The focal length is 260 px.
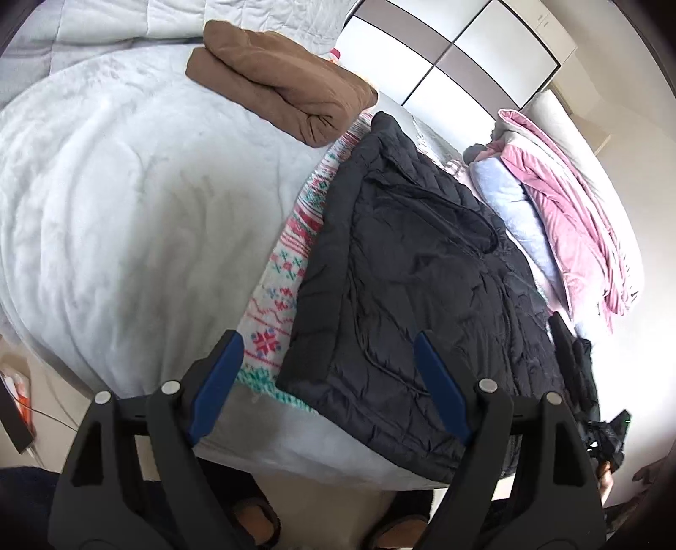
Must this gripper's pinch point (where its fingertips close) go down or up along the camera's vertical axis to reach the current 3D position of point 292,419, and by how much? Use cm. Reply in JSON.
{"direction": "down", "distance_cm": 4.2}

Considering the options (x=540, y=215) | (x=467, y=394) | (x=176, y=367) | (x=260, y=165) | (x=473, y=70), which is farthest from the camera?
(x=473, y=70)

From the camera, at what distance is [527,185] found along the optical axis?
0.558 meters

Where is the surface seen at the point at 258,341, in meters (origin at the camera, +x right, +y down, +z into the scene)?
(-0.040, 0.037, 0.136)

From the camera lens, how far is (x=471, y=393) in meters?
0.067

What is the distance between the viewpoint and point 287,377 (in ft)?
0.382

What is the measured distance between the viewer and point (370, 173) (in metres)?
0.272

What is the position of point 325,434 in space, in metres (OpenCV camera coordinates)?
(-0.003, 0.089, 0.125)

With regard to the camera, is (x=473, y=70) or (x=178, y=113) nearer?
(x=178, y=113)

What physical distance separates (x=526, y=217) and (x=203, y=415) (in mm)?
848

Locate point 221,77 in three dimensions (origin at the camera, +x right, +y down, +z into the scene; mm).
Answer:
(-148, -264, 255)

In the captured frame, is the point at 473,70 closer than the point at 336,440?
No

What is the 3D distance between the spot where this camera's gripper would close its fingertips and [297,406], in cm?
4.1

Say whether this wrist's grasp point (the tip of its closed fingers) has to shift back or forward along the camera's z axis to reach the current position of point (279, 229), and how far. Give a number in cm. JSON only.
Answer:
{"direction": "forward", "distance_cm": 6.7}

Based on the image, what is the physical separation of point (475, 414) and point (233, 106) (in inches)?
14.73

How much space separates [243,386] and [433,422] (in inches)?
4.38

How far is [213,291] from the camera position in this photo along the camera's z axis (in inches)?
5.49

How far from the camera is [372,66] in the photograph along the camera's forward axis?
160.6cm

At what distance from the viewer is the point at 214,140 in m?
0.215

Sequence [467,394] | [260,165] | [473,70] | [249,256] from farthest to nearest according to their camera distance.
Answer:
[473,70] > [260,165] > [249,256] > [467,394]

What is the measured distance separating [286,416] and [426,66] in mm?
2360

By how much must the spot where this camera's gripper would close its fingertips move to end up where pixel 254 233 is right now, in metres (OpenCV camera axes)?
(-0.055, -0.063, 0.050)

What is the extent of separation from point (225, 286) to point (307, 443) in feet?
0.331

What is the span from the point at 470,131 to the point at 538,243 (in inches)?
67.11

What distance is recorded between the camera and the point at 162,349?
0.106m

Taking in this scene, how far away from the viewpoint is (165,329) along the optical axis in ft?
0.368
